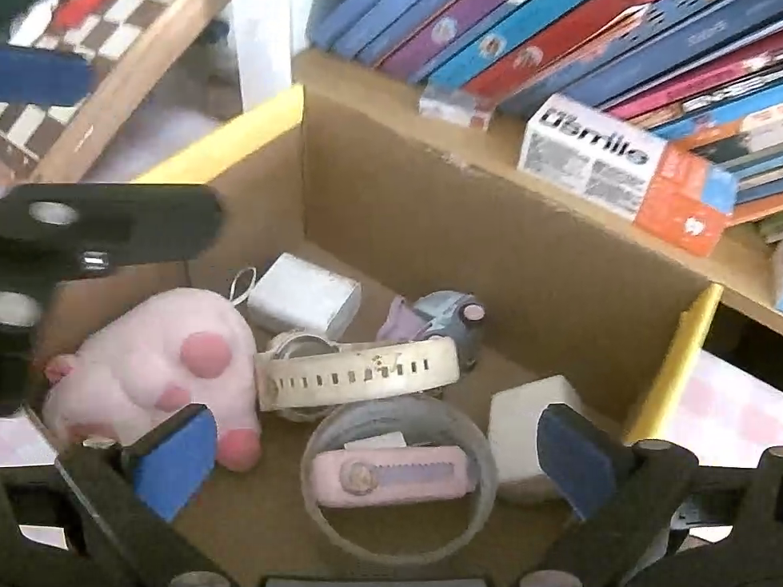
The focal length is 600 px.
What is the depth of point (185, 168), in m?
0.272
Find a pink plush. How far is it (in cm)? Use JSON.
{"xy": [153, 369], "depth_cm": 23.9}
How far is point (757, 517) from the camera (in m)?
0.062
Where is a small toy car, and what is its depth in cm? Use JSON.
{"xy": [441, 315], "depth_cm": 30.7}
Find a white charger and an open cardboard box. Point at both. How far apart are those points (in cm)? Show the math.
White charger: at (306, 293), depth ≈ 33.1 cm
Open cardboard box: at (417, 226), depth ≈ 31.8 cm
Offset in the image plane ≈ 7.0 cm
Depth offset = 33.1 - 31.8 = 1.3 cm
Straight-line distance = √(offset in the image plane² + depth offset²) = √(7.0² + 1.3²) = 7.1 cm
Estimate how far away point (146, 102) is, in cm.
51.3
